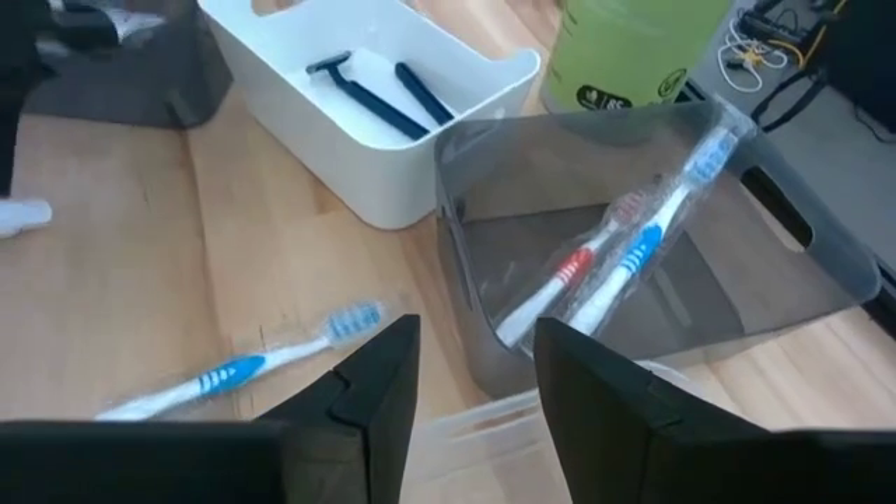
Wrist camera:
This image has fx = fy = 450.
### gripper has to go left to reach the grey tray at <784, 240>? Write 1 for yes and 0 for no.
0

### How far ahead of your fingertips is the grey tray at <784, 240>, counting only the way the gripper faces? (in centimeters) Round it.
15 centimeters more.

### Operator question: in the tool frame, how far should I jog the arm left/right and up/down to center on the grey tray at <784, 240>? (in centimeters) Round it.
It's 19 centimeters right and 3 centimeters down.

